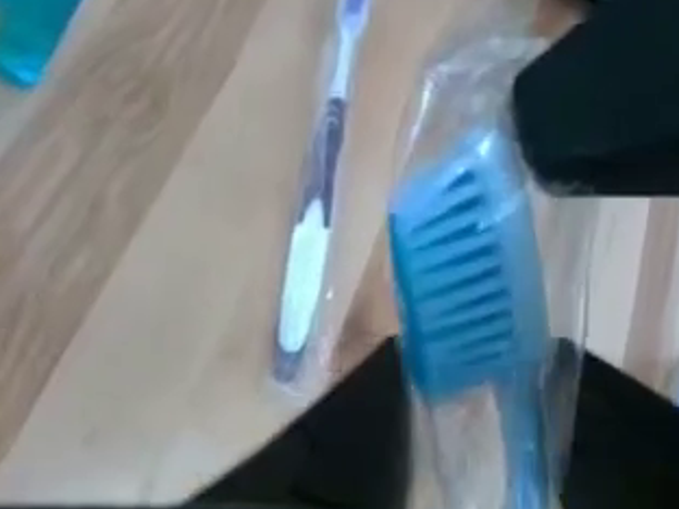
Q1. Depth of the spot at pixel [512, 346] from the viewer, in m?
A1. ~0.083m

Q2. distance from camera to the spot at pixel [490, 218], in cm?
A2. ~7.8cm

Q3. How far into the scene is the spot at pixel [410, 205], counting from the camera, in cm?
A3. ~8.0cm

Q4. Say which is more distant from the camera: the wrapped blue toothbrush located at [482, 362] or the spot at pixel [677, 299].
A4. The spot at pixel [677, 299]

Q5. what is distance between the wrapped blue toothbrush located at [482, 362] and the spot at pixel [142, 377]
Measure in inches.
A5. ~7.0in

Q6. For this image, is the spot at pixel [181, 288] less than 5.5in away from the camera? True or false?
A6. False

